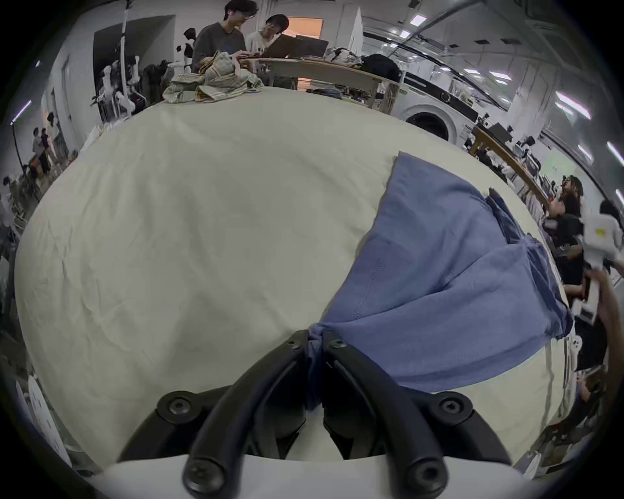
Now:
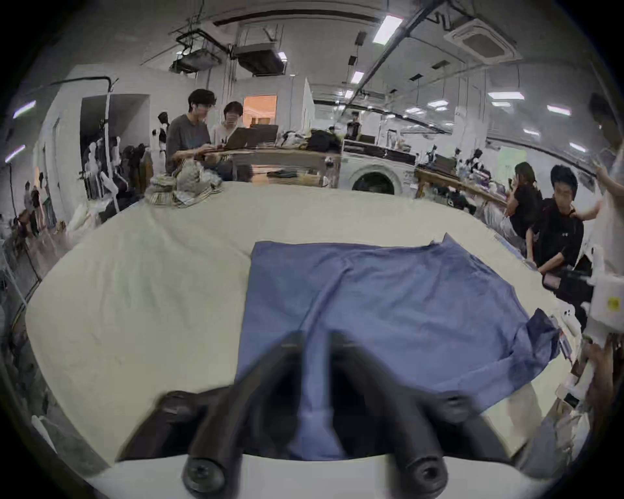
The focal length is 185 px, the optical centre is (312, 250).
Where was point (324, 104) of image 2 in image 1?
[374, 39]
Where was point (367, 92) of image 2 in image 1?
[425, 38]
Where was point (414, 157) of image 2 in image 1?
[476, 114]
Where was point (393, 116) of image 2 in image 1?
[448, 70]
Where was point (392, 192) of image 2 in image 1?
[446, 139]
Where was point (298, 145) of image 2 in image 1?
[351, 64]
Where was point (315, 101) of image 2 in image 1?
[365, 34]
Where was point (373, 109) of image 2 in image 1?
[428, 56]
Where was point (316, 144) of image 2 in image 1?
[373, 67]
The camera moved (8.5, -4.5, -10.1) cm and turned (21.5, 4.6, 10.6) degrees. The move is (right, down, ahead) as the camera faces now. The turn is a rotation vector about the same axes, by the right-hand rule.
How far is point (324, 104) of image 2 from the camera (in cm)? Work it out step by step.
In image 1: (374, 39)
Lens distortion: too large to triangulate
Depth by eye ≈ 570.0 cm
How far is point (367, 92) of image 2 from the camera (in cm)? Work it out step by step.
In image 1: (425, 38)
Lens distortion: too large to triangulate
Depth by eye ≈ 531.7 cm
